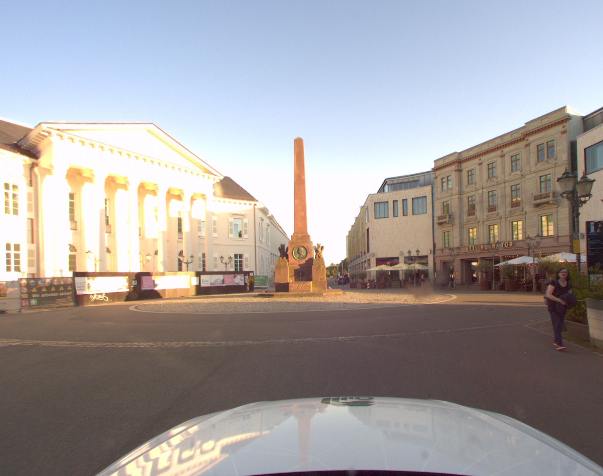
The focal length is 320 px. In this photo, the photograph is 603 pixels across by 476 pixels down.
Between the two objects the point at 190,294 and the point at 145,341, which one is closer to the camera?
the point at 145,341

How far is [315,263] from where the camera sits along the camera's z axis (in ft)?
75.2

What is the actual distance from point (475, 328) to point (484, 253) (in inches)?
1285

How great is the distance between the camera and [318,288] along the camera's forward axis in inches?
888

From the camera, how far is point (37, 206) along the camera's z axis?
34.2m

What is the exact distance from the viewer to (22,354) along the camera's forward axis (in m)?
7.44

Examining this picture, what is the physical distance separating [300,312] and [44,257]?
3135 centimetres

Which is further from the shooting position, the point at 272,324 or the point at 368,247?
the point at 368,247

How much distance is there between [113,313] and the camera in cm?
1683

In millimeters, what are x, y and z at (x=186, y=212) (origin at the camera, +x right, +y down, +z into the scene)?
(-13368, -2768, 41078)

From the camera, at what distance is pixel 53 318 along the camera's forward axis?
1608 centimetres

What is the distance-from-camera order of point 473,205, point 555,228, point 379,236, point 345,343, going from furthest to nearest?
point 379,236, point 473,205, point 555,228, point 345,343

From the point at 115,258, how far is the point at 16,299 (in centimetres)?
1669

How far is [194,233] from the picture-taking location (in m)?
45.4

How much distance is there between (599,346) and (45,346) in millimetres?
12388

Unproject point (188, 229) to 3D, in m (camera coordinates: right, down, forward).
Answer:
(-13.17, -0.81, 40.86)

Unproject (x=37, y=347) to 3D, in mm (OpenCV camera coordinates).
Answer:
(-6264, 2653, 8410)

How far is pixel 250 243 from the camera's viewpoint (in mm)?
50333

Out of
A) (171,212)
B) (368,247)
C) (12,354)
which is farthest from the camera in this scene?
(368,247)

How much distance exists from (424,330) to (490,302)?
373 inches

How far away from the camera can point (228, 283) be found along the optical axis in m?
37.9

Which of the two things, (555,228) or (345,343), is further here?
(555,228)

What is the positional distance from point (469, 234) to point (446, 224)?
3446 mm
